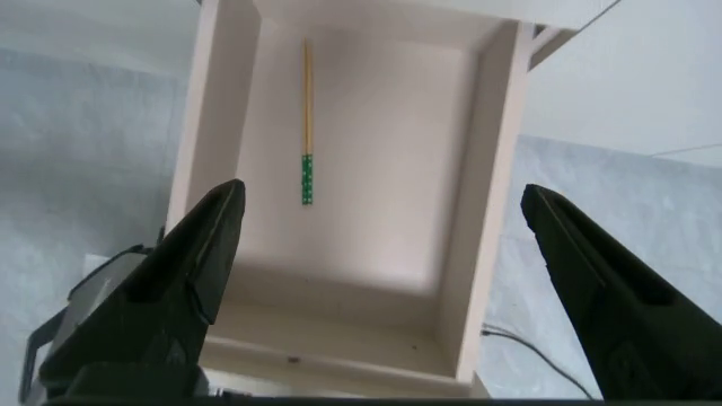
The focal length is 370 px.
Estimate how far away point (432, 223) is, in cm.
53.6
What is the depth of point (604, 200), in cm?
87.6
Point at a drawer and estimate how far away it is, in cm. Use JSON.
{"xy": [352, 315], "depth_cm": 53.6}
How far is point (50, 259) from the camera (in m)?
0.96
